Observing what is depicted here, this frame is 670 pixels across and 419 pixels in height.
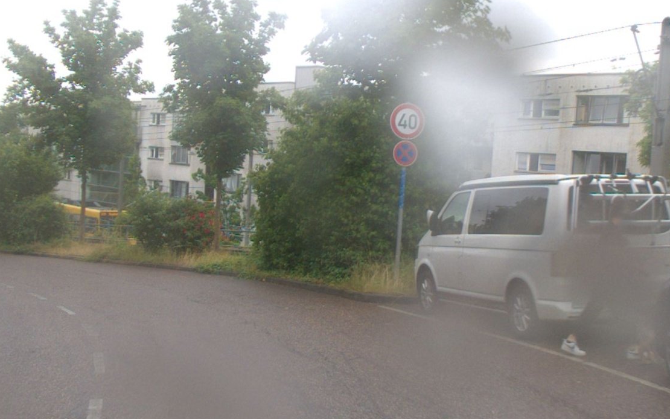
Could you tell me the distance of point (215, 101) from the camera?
25.3 m

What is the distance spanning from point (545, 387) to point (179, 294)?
11575 millimetres

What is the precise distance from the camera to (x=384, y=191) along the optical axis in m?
17.8

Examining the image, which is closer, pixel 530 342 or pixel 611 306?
pixel 611 306

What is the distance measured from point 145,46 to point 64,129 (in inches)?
143

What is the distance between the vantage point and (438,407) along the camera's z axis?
8.07 metres

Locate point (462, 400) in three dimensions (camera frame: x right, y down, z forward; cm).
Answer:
(110, 156, 831)

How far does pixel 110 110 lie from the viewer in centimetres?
3139

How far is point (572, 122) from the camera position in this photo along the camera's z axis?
4964 centimetres

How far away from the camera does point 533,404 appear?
26.6 feet

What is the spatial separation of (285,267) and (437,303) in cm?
792

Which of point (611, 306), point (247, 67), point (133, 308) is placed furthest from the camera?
point (247, 67)

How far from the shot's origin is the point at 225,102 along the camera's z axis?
2469 cm

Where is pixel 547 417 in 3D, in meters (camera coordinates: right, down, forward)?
(1.68, 1.57, 7.62)

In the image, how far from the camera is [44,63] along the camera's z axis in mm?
31182

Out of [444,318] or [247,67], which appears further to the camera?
[247,67]

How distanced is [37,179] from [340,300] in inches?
917

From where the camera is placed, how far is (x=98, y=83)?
32092mm

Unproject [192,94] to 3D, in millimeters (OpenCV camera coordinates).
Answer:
(-3676, -2824, 25444)

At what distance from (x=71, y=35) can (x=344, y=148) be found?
15771 millimetres

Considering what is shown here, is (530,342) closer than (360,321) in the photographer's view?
Yes

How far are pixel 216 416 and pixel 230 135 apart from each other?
1771cm

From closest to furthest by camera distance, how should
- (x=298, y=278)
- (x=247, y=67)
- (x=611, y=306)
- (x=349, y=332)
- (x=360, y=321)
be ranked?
(x=611, y=306) < (x=349, y=332) < (x=360, y=321) < (x=298, y=278) < (x=247, y=67)
